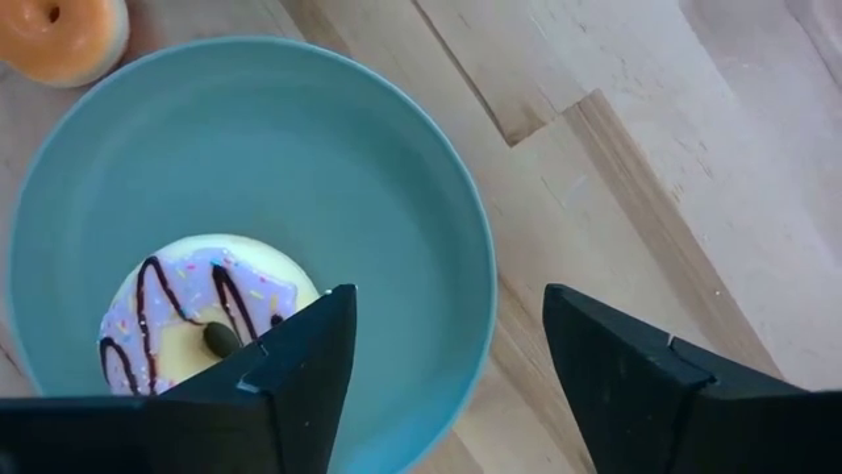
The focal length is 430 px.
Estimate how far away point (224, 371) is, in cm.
6.3
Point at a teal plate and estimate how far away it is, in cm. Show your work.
Position in the image: (244, 137)
Opposite edges: (27, 179), (495, 305)
Size in pixels = sqrt((495 - 27)^2 + (305 - 179)^2) = 485 px
Physical size ≈ 18.3 cm
Distance = focal length * physical size / size in pixels = 430 * 18.3 / 485 = 16.2 cm
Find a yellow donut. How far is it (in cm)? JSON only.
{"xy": [62, 34], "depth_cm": 15.6}
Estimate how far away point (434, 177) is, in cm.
16.7
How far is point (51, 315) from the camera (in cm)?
17.2
